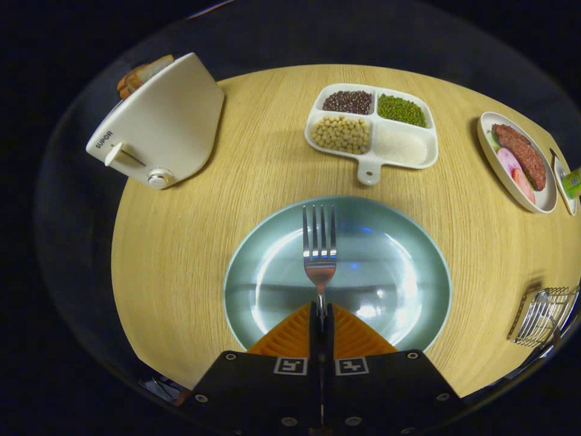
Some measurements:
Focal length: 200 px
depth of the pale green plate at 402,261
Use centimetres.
About 15.7 centimeters

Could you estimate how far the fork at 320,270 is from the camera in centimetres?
About 14.2 centimeters

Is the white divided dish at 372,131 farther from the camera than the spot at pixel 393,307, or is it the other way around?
The white divided dish at 372,131

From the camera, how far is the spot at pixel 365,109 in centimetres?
About 21.5 centimeters

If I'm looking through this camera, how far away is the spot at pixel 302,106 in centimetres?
About 25.4 centimeters

